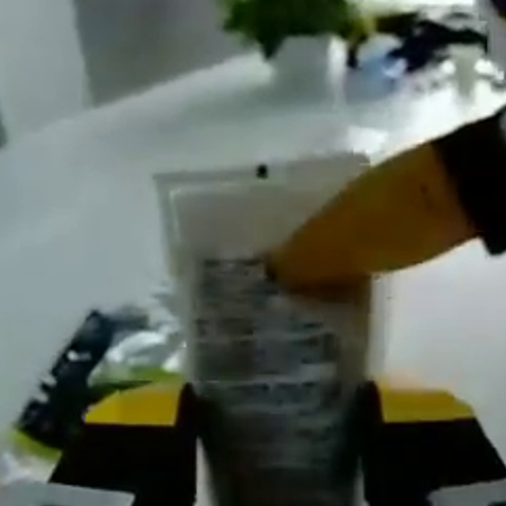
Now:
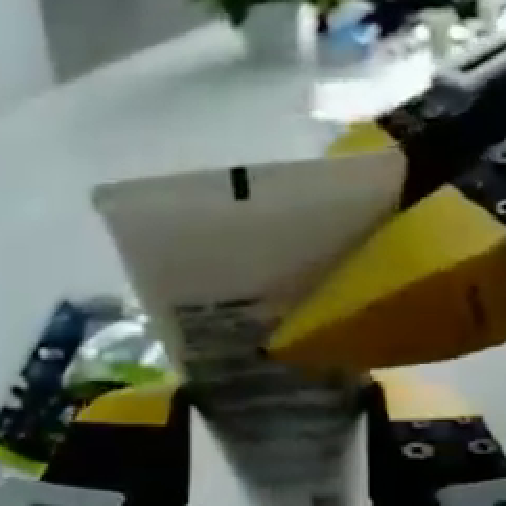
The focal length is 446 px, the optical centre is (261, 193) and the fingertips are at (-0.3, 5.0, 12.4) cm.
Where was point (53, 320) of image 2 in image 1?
[82, 326]
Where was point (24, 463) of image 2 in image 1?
[47, 452]
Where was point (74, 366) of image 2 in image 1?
[100, 369]
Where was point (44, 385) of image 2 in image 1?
[71, 384]
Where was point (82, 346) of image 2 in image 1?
[109, 351]
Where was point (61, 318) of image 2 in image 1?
[90, 325]
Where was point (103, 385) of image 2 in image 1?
[123, 386]
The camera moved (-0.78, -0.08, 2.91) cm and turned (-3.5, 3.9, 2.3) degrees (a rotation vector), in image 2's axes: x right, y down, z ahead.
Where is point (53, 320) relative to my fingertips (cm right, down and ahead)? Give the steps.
Match in image 1: (82, 326)
Lens distortion: too large to triangulate
Estimated depth ≈ 30.9 cm
Right of the camera ≈ -16.2 cm
Down from the camera ≈ 9.9 cm
From the fingertips = (right, down, depth) − fingertips = (-16.2, 9.9, 30.9) − (-0.3, 5.0, 12.4) = (-15.9, 4.9, 18.5) cm
Between the fingers? no
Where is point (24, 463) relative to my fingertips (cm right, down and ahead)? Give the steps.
Match in image 1: (47, 452)
Lens distortion: too large to triangulate
Estimated depth ≈ 20.5 cm
Right of the camera ≈ -14.4 cm
Down from the camera ≈ 16.3 cm
From the fingertips = (right, down, depth) − fingertips = (-14.4, 16.3, 20.5) − (-0.3, 5.0, 12.4) = (-14.1, 11.3, 8.1) cm
Between the fingers? no
